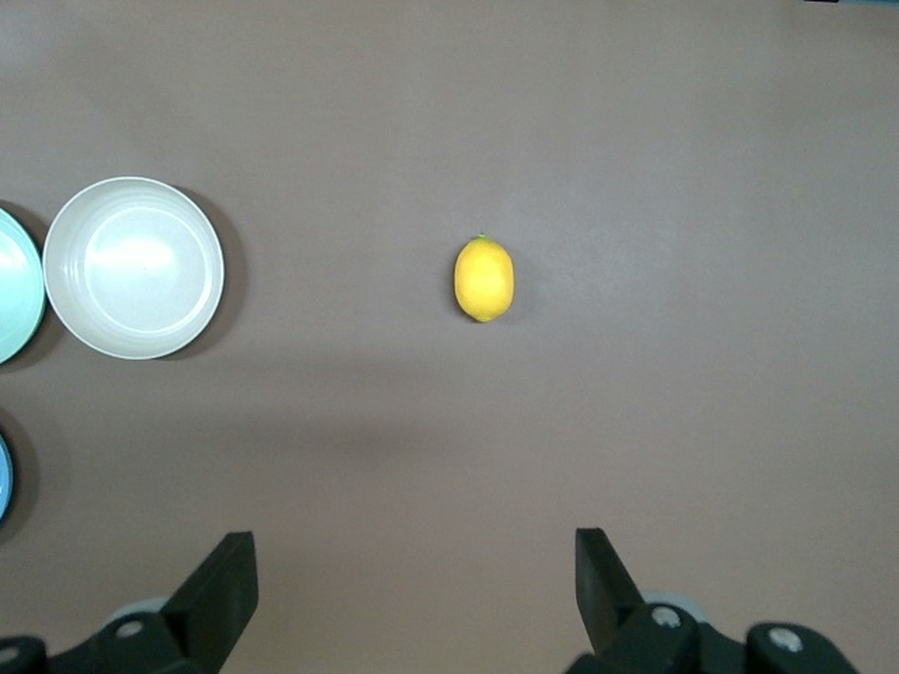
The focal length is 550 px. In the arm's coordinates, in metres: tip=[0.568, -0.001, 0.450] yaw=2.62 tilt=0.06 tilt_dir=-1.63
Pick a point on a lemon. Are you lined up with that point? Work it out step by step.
Lemon: pixel (485, 274)
Where the gripper would land: (450, 367)
Offset right in the image ≈ 0.037 m
Offset up in the image ≈ 0.101 m
Image right, in the arm's axes = (cos(yaw), sin(yaw)) = (cos(2.62), sin(2.62)) = (-0.867, 0.498)
Image up, in the arm's axes = (-sin(yaw), cos(yaw)) = (-0.498, -0.867)
Move = offset right × image right + offset up × image up = 0.037 × (-0.867, 0.498) + 0.101 × (-0.498, -0.867) = (-0.082, -0.069) m
Target = tip + move = (0.568, -0.001) + (-0.082, -0.069) = (0.486, -0.070) m
Length of the move = √((-0.082)² + (-0.069)²) = 0.107 m
Lined up (within 0.02 m)? 0.107 ≥ 0.02, so no
